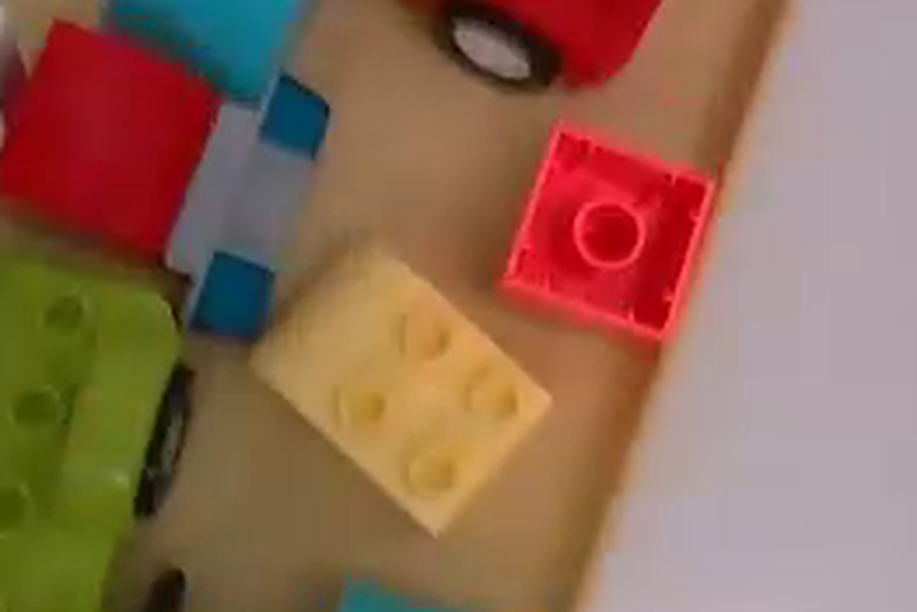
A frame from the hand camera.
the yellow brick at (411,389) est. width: 0.031 m
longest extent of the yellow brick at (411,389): 0.045 m
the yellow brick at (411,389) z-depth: 0.238 m
